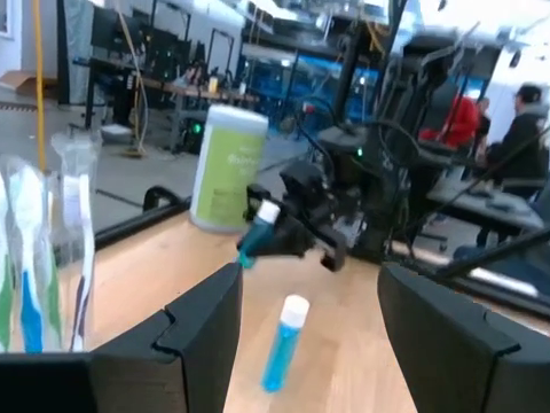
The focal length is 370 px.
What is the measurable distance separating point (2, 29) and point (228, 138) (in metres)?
5.673

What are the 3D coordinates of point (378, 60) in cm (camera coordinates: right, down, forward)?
(36.7, -51.8, 131.7)

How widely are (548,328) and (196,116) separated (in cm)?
485.4

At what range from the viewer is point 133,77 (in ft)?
14.533

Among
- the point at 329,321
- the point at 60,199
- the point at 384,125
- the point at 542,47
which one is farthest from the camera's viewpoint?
the point at 542,47

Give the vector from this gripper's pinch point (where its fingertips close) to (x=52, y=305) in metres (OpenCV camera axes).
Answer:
(-0.145, 0.040, 0.114)

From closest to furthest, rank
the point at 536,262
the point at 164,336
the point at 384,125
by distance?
1. the point at 164,336
2. the point at 384,125
3. the point at 536,262

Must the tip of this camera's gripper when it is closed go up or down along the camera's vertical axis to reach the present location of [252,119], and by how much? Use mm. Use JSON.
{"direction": "up", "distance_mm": 165}

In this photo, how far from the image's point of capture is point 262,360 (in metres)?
0.382

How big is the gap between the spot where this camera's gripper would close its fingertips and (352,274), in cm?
54.6

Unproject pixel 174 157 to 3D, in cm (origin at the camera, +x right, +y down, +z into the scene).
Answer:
(-123.8, -60.0, 458.3)

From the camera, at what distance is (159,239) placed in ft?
1.939

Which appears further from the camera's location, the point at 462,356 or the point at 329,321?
the point at 329,321

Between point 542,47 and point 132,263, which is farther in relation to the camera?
point 542,47

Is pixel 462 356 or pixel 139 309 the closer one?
pixel 462 356

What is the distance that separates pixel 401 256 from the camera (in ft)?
2.370

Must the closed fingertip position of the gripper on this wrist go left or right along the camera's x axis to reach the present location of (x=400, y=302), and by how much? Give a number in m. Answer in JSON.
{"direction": "right", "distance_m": 0.021}

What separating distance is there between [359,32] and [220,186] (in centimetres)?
93.4

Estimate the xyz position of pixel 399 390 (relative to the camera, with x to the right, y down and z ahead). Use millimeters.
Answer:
(131, 194, 387)

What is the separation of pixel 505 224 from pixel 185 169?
3.551 metres

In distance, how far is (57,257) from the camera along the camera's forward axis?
0.231 m

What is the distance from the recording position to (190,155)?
15.856ft

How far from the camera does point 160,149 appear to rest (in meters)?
4.778

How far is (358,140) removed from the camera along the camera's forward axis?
1.659 ft

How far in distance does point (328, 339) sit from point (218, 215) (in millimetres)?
303

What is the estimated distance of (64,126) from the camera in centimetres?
431.3

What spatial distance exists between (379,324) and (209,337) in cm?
47.9
